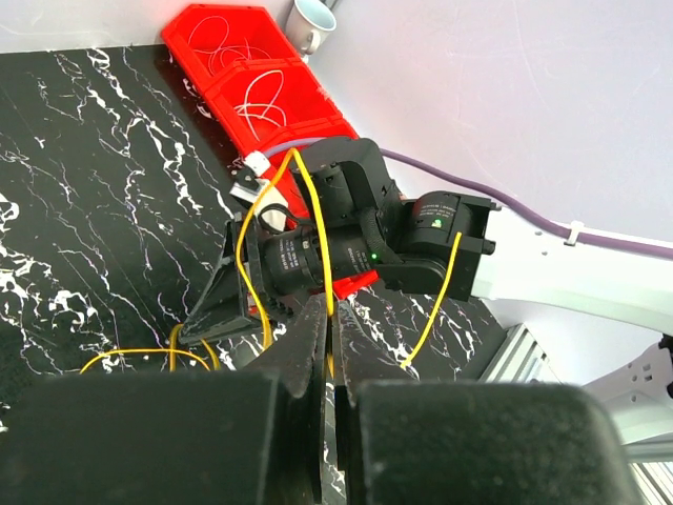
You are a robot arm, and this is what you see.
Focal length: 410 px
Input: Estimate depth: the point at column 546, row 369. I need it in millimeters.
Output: 795 millimeters or so.
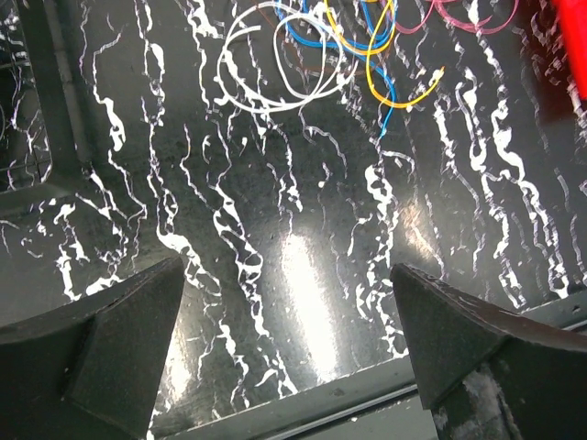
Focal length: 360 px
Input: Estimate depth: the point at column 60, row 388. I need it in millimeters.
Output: 66 millimeters or so.
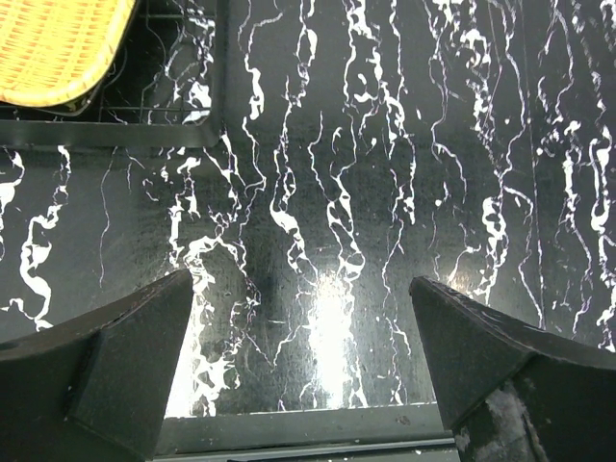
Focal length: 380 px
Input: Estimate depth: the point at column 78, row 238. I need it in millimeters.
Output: 328 millimeters or so.
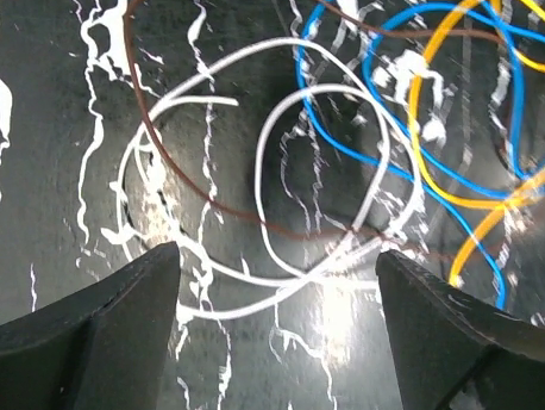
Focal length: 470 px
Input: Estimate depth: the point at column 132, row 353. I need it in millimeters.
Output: 100 millimeters or so.
